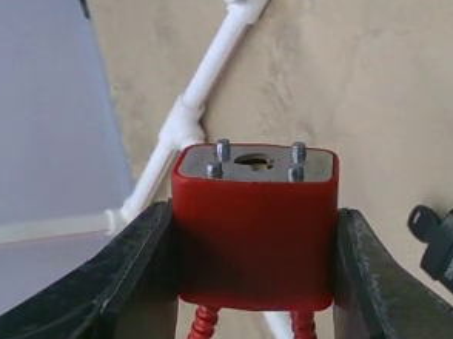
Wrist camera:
(1) is the small red padlock at (253,191) thinner than 2 centimeters across
(yes/no)
Solution: No
(2) What's the distance from my viewpoint to the small red padlock at (253,191) in cm? Leave out the unit.
Solution: 12.6
